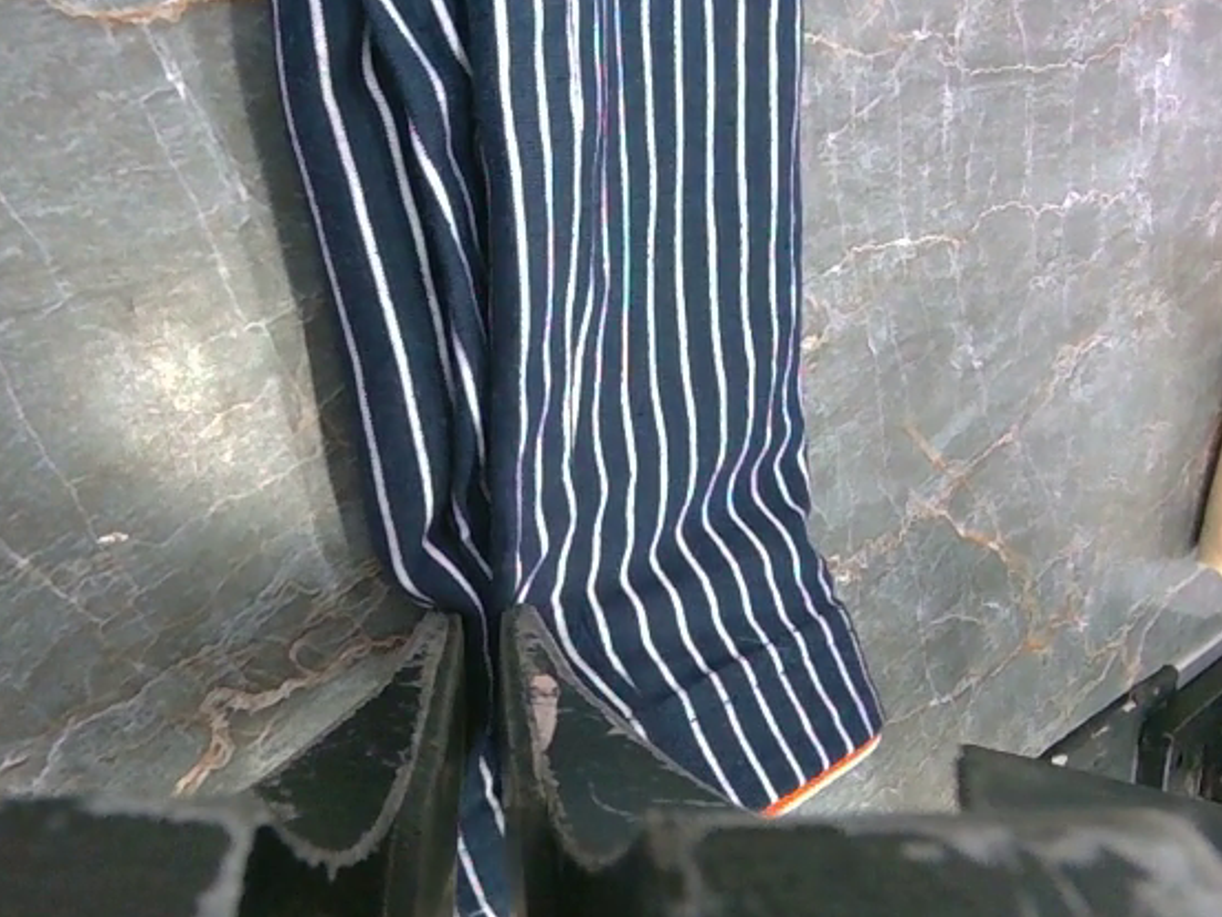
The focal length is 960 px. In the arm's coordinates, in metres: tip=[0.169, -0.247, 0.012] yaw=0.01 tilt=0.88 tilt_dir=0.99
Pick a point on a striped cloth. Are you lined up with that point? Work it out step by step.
Striped cloth: at (542, 120)
Going straight down, the gripper lands at: (458, 619)
Error right in the picture ~ 0.005 m
Error up in the picture ~ 0.074 m
Picture right, in the arm's axes = (cos(yaw), sin(yaw)) = (cos(0.01), sin(0.01)) = (1.000, 0.010)
Picture up, in the arm's axes = (-sin(yaw), cos(yaw)) = (-0.010, 1.000)
Move = error right * picture right + error up * picture up = 0.005 * (1.000, 0.010) + 0.074 * (-0.010, 1.000) = (0.004, 0.074) m
Target = tip + move = (0.169, -0.247) + (0.004, 0.074) = (0.173, -0.173) m
Distance to move = sqrt(0.004**2 + 0.074**2) = 0.074 m
Lined up (within 0.02 m)? 0.074 >= 0.02, so no
